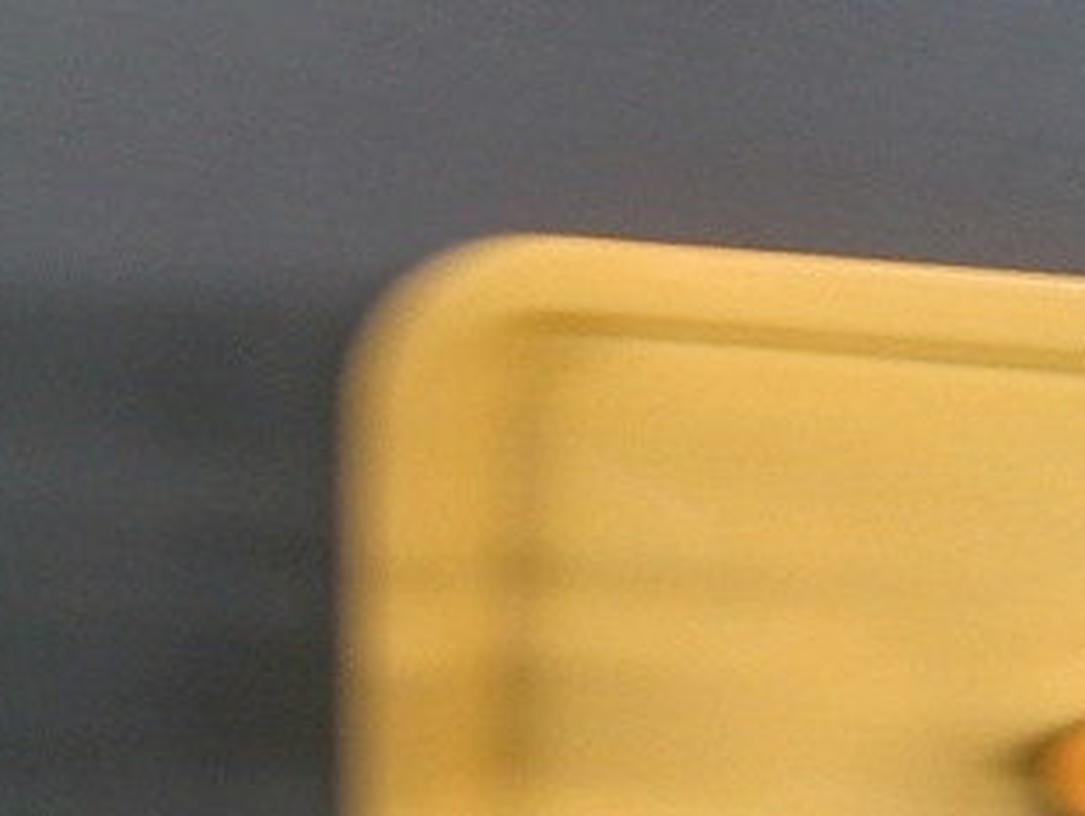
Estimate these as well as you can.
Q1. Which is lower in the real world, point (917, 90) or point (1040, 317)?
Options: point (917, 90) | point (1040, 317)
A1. point (917, 90)

